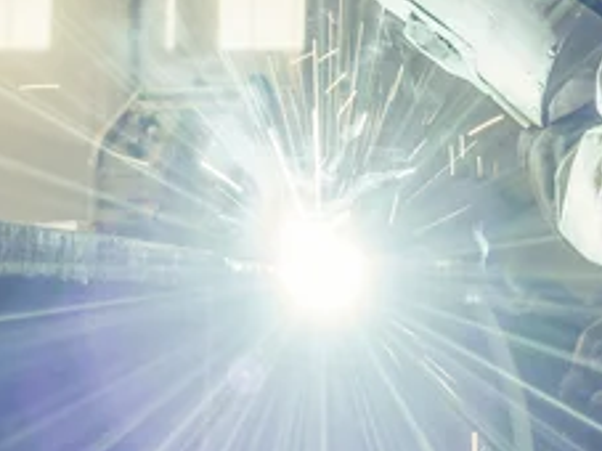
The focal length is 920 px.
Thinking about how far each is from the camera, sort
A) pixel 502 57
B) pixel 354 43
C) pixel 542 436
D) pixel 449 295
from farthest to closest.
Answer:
pixel 542 436
pixel 354 43
pixel 449 295
pixel 502 57

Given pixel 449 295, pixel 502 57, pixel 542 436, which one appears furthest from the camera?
pixel 542 436

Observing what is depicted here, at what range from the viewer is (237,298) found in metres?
1.78

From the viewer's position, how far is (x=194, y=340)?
1.79 meters

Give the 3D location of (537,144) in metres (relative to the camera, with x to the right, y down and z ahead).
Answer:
(0.33, -0.11, 1.31)

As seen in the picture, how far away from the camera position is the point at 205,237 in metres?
2.60

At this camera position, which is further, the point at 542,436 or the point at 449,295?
the point at 542,436

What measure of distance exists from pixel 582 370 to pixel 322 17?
1287 mm

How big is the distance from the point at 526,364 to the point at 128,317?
1544 millimetres

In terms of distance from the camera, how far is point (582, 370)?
275cm

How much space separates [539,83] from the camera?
51.7 inches

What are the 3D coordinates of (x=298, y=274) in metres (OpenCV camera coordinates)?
(-0.01, 0.10, 1.89)

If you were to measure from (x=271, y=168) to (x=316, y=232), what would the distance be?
69 centimetres

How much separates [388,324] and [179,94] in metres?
1.66

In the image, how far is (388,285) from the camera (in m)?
1.73

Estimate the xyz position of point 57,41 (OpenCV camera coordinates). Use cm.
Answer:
(-135, -101, 518)

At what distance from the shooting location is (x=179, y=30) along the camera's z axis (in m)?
5.07

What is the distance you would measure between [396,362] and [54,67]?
13.0ft

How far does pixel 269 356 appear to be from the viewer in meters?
1.83

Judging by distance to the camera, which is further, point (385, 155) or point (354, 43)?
point (354, 43)

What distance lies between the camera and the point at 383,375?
5.84 feet

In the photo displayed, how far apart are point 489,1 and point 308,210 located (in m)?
0.92

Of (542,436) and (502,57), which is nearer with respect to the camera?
(502,57)
